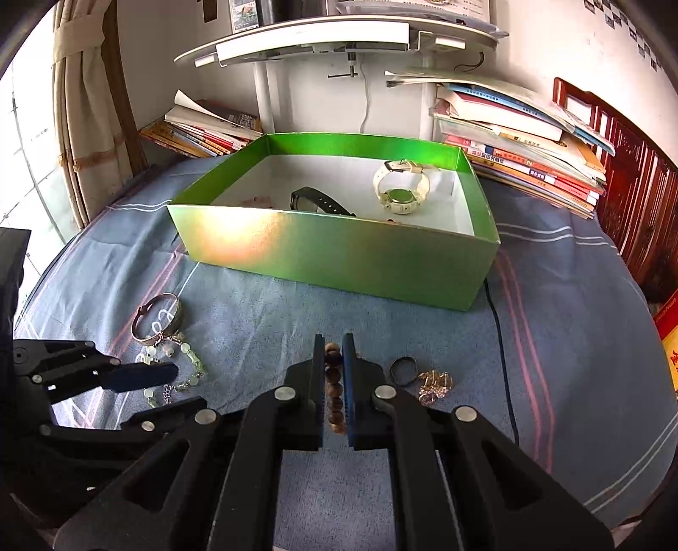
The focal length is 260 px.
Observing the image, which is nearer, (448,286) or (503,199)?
(448,286)

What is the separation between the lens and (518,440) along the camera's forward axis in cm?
11.4

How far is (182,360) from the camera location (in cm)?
17.6

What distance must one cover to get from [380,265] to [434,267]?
38mm

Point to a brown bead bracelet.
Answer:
(334,394)

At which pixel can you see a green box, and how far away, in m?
[339,258], 0.190 m

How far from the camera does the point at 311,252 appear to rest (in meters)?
0.193

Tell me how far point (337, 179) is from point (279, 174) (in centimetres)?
9.0

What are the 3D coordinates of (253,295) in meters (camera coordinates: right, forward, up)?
(-0.071, 0.220, -0.017)

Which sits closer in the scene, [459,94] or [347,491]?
[347,491]

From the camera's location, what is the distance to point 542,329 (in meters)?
0.172

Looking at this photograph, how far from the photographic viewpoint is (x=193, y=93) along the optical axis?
0.504 meters

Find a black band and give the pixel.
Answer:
(320, 202)

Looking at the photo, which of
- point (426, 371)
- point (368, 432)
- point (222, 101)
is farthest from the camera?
point (222, 101)

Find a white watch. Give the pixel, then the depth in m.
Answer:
[401,186], 0.308 m

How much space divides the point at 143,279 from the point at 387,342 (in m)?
0.267

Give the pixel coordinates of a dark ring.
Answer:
[403, 368]

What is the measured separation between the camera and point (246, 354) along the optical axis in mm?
181

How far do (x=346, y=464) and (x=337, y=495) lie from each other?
0.021 m

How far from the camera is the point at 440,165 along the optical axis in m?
0.299

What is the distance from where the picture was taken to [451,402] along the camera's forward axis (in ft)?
0.477

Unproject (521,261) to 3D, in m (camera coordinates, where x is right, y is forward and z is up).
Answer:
(0.200, 0.227, 0.016)

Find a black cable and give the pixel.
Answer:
(503, 364)
